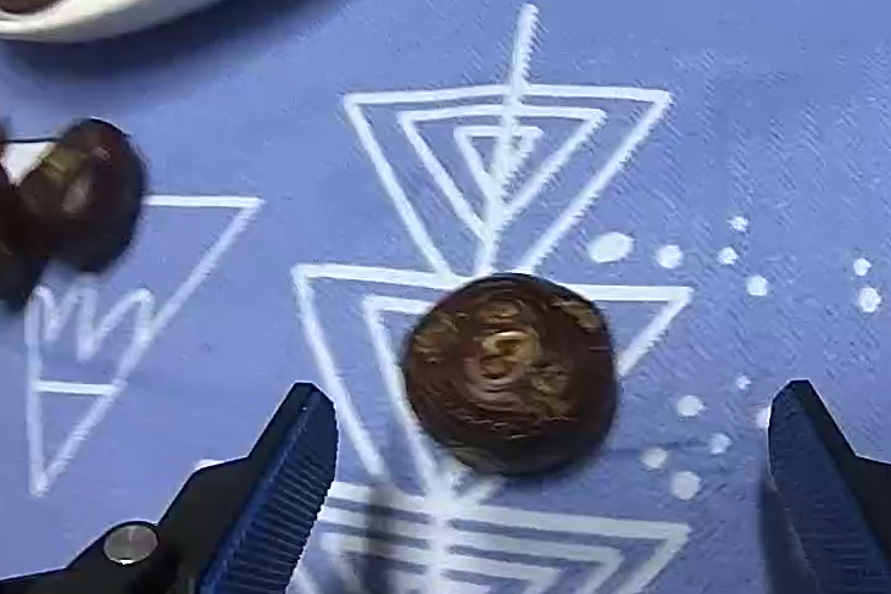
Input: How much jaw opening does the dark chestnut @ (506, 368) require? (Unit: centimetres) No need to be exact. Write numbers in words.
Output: Four centimetres
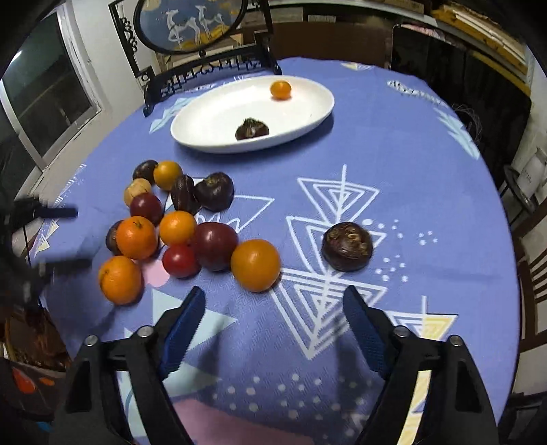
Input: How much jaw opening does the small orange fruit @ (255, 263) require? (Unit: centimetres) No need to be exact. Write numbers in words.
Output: Three centimetres
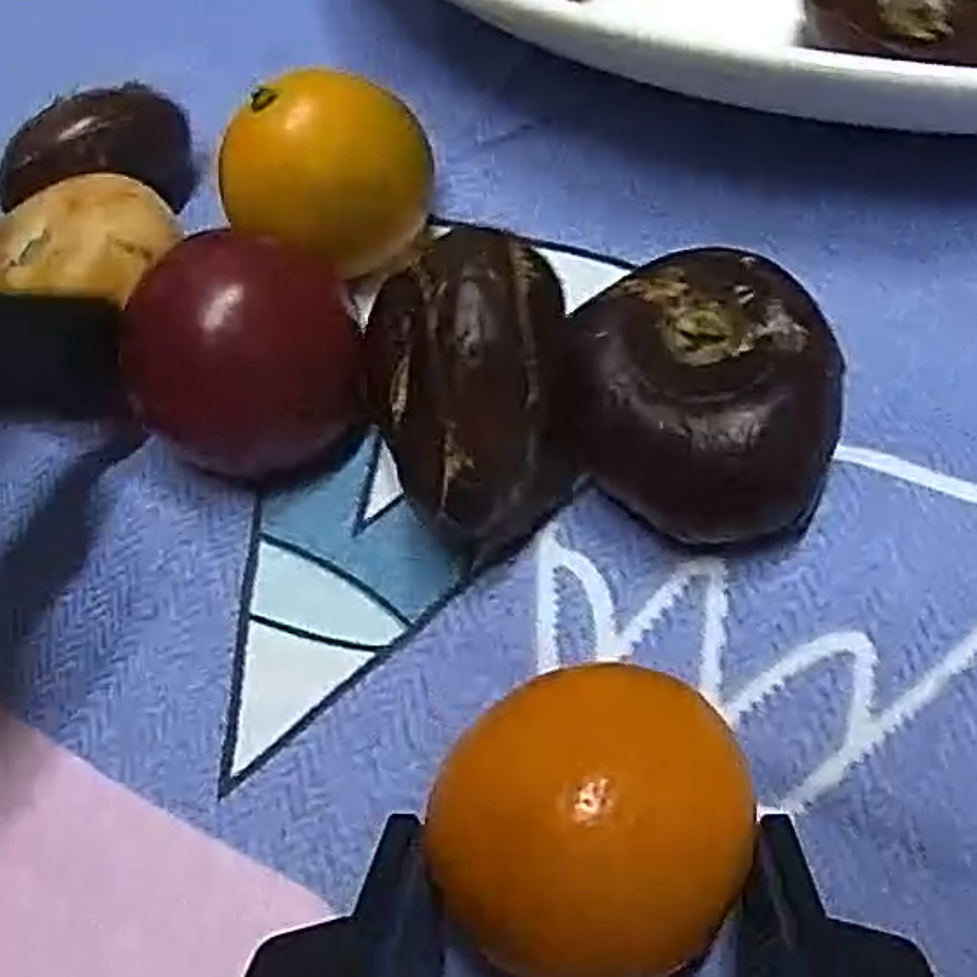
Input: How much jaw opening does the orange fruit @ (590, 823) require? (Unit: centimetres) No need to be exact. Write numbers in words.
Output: Four centimetres
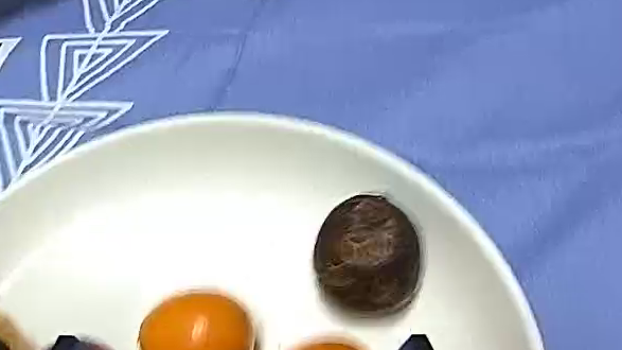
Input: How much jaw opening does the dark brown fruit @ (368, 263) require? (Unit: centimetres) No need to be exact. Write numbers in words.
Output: Four centimetres
